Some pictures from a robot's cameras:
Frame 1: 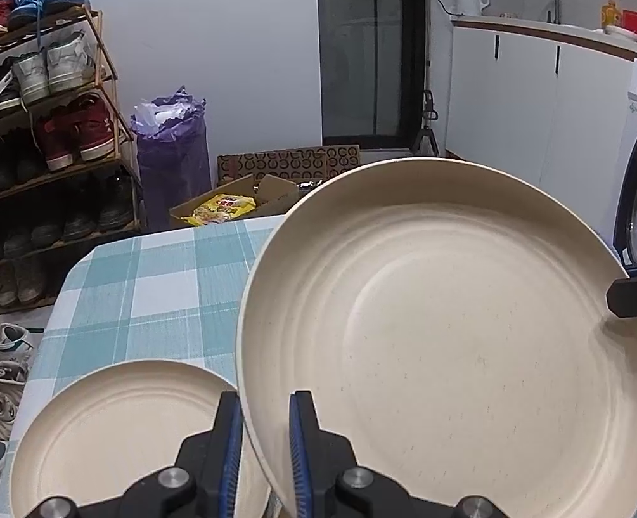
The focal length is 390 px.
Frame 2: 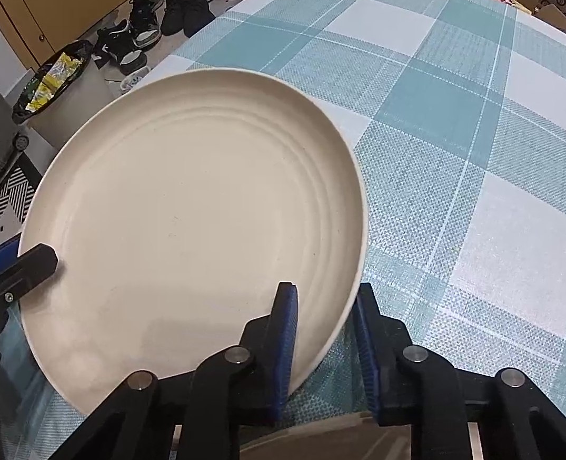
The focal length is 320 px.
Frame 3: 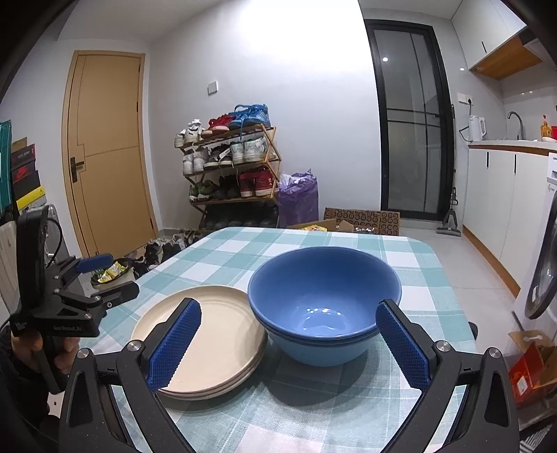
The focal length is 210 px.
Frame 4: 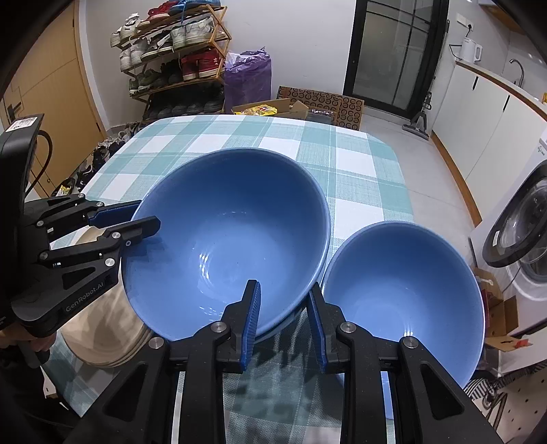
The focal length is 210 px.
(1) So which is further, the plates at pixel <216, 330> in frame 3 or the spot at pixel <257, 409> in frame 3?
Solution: The plates at pixel <216, 330> in frame 3
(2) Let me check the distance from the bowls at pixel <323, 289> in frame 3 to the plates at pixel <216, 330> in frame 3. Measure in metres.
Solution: 0.166 m
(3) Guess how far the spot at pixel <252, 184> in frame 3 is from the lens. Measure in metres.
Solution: 1.240 m
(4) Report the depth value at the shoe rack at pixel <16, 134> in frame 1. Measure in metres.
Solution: 0.851 m
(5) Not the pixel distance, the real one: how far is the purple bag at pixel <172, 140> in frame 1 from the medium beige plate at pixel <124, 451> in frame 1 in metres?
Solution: 0.756 m
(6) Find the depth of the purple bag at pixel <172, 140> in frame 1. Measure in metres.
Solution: 0.833 m
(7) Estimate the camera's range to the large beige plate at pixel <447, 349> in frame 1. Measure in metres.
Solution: 0.160 m
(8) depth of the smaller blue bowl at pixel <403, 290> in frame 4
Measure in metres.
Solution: 0.196 m
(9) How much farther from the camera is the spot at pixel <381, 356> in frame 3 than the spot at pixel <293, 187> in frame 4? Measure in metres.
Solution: 0.050 m
